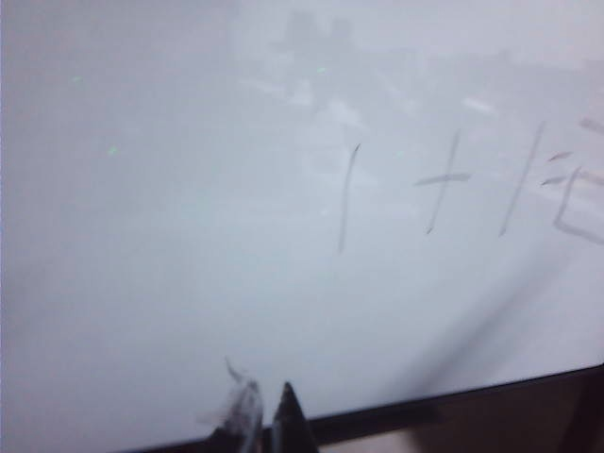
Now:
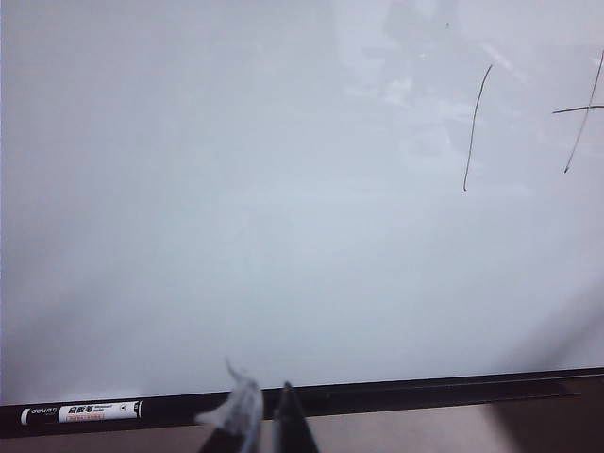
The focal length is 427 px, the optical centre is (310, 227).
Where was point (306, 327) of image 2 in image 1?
[191, 389]
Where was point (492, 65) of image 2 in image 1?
[360, 144]
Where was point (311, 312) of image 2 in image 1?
[196, 376]
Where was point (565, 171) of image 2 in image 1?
[429, 231]
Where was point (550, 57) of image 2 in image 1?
[412, 134]
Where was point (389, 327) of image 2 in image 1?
[276, 379]
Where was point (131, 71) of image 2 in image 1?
out of view
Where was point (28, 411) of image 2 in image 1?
out of view
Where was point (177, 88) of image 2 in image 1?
[30, 169]
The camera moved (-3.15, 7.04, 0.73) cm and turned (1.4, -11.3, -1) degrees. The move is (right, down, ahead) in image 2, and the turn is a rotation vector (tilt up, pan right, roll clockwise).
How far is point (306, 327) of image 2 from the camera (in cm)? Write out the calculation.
Same point in image 1: (191, 389)
Lens distortion: small
Corrected for the turn = (191, 389) rotated by (-1.4, 11.3, 1) degrees = (275, 394)
Parallax in y = 394 − 327 = 67 px
Pixels from centre = 394 − 227 = 167 px
Depth = (focal length × move down − pixels from centre × move ahead) / parallax = (427 × 7.04 − 167 × 0.73) / 67 = (3006.08 − 121.91) / 67 = 2884.17 / 67 = 43.0 cm
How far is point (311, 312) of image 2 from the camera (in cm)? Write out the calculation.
Same point in image 1: (196, 376)
Lens distortion: small
Corrected for the turn = (196, 376) rotated by (-1.4, 11.3, 1) degrees = (280, 381)
Parallax in y = 381 − 312 = 69 px
Pixels from centre = 381 − 227 = 154 px
Depth = (focal length × move down − pixels from centre × move ahead) / parallax = (427 × 7.04 − 154 × 0.73) / 69 = (3006.08 − 112.42) / 69 = 2893.66 / 69 = 41.9 cm
